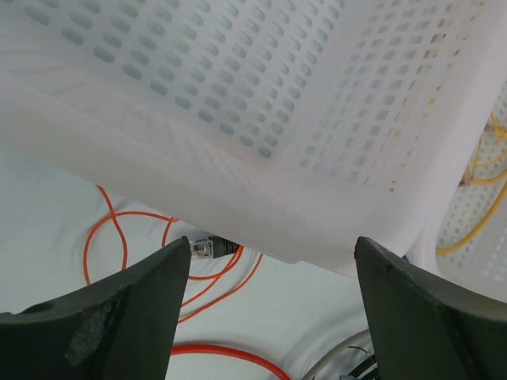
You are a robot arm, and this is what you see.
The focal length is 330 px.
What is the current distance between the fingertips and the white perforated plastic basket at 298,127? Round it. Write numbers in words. eleven centimetres
